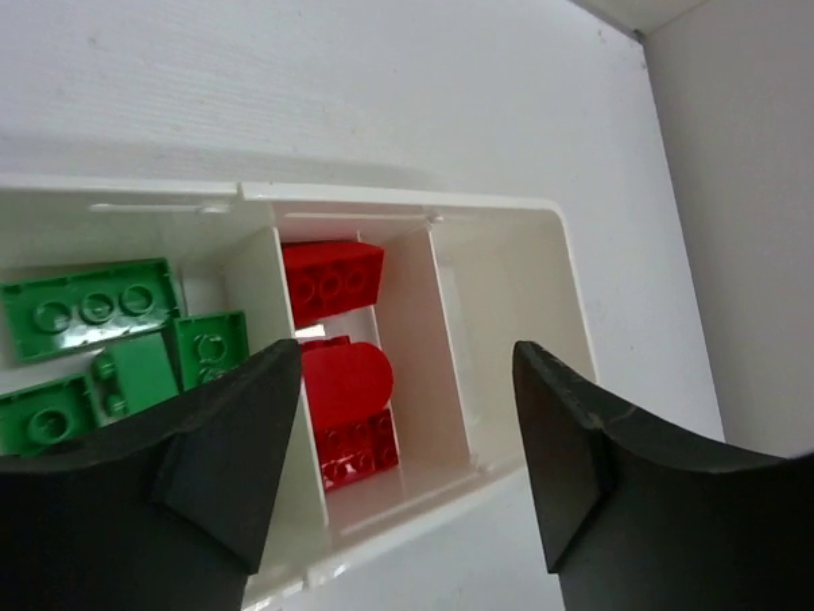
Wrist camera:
would moving the green lego at (x=61, y=314) left put more distance between it and the gripper? yes
Is a rightward move of the green brick at (x=132, y=375) required to bring it in line with the stationary gripper? yes
Is 30 mm forward too far, in the sense that the gripper's fingertips would go past the green lego at (x=61, y=314)? no
